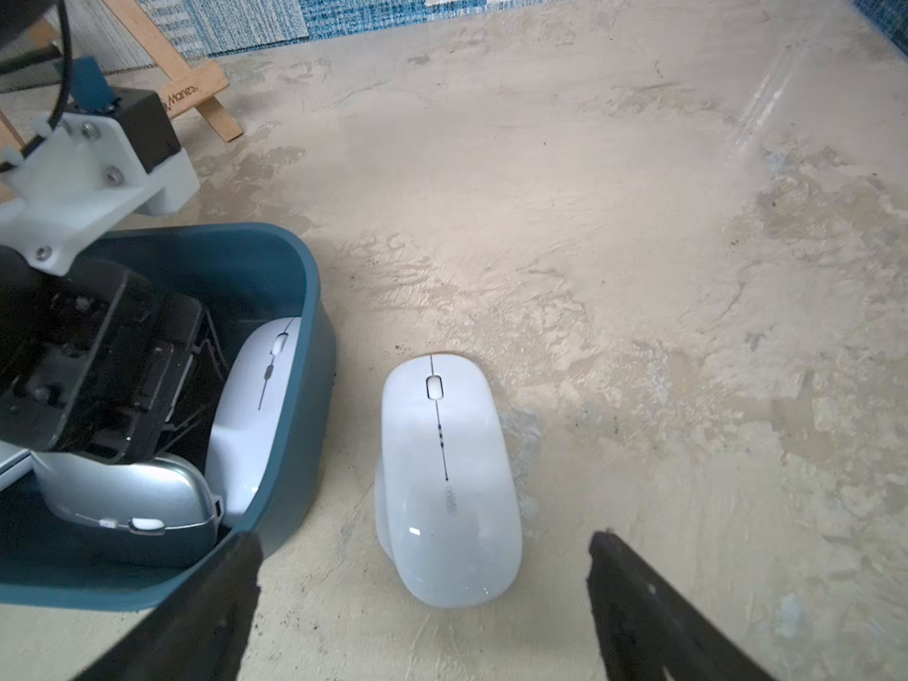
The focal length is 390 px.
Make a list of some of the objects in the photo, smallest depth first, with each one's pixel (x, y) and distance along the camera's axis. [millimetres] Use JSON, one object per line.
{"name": "white computer mouse", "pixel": [448, 517], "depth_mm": 160}
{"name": "silver computer mouse", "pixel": [162, 510], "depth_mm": 165}

